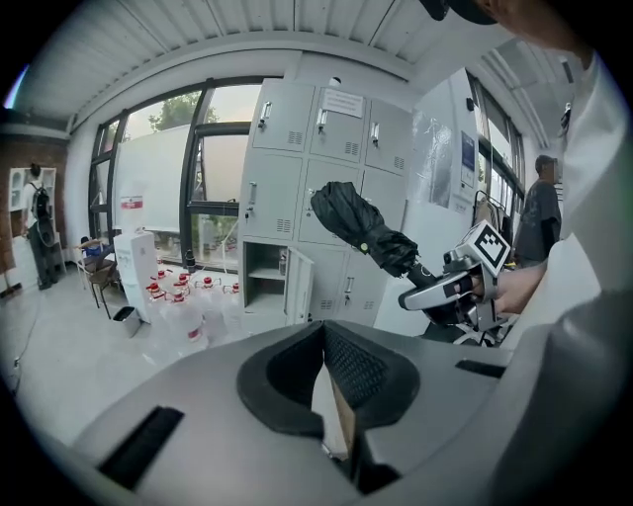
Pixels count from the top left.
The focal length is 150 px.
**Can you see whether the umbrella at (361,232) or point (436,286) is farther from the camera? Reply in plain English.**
It would be the umbrella at (361,232).

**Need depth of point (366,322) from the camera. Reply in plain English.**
I'd estimate 0.980 meters.

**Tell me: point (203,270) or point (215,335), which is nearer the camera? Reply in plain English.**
point (215,335)

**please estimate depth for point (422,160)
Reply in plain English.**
Point (422,160) sits about 0.763 meters away.

